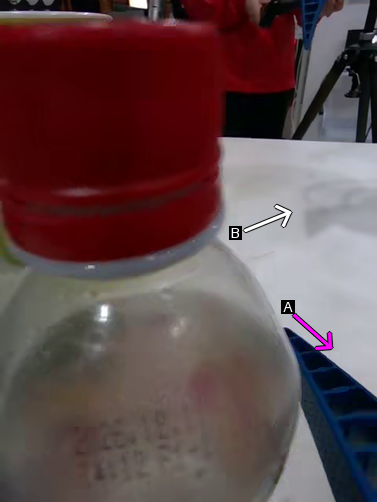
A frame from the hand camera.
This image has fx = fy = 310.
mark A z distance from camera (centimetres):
24.3
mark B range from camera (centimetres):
42.7
